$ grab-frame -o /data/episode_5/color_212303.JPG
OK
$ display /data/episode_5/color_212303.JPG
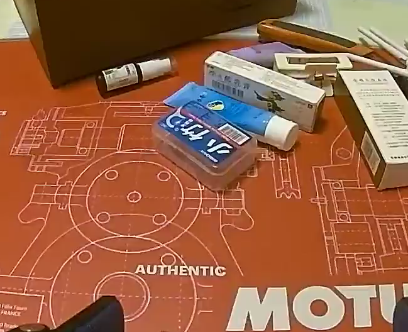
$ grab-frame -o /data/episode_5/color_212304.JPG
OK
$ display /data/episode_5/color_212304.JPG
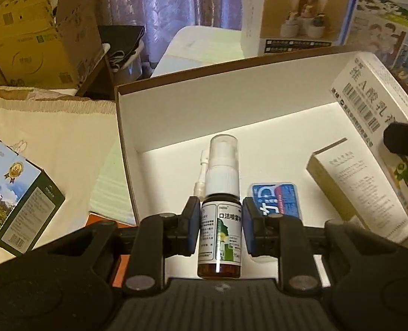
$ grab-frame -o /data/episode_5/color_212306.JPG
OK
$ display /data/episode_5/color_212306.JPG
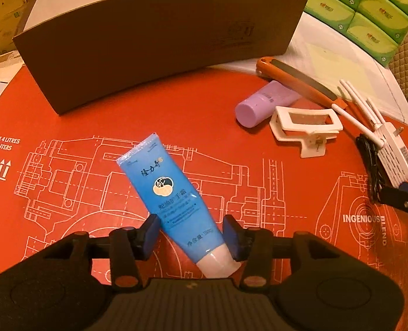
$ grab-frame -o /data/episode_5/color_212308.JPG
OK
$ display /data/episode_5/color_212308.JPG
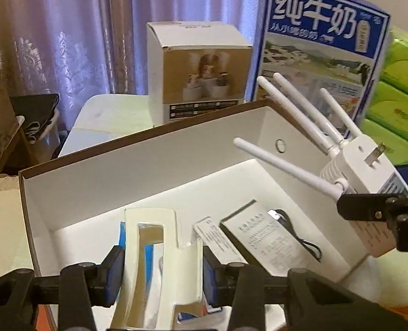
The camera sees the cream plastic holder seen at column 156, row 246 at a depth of 15.4 cm.
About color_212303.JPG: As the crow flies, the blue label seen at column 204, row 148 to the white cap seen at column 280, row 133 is 7.4 cm.
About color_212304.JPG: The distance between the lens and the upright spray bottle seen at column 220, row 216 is 13.7 cm.
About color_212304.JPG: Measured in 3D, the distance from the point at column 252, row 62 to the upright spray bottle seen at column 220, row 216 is 22.2 cm.
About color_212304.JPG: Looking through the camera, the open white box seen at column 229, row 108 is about 34.9 cm away.
